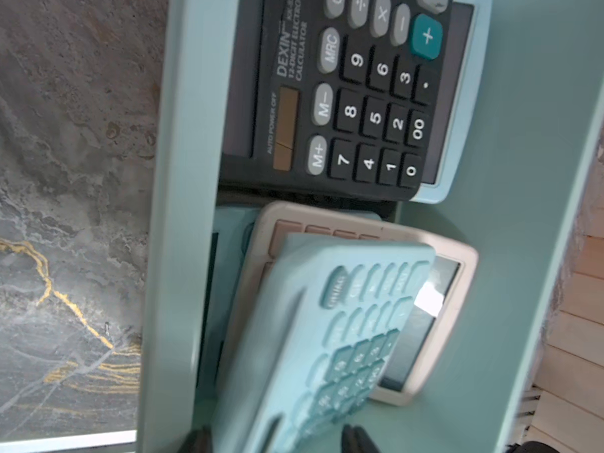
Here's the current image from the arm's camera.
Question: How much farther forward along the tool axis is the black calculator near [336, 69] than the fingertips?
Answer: That'd be 11.0 centimetres.

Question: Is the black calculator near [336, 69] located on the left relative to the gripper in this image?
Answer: no

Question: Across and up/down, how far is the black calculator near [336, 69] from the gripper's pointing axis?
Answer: The gripper should go 2.8 centimetres to the right and 8.7 centimetres up.

